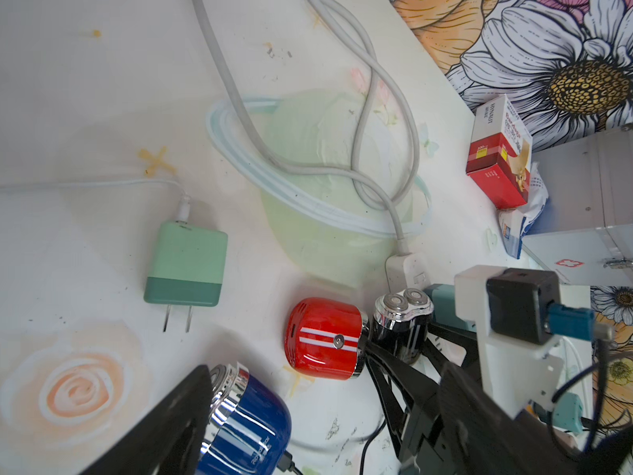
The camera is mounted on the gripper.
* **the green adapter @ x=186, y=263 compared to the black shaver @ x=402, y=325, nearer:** The green adapter
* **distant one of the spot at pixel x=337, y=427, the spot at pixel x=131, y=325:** The spot at pixel x=337, y=427
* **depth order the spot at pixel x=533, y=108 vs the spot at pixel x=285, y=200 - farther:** The spot at pixel x=533, y=108
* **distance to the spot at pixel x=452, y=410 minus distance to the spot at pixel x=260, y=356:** -12 cm
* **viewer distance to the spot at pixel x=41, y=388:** 15 cm
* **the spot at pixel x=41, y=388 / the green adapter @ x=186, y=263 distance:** 9 cm
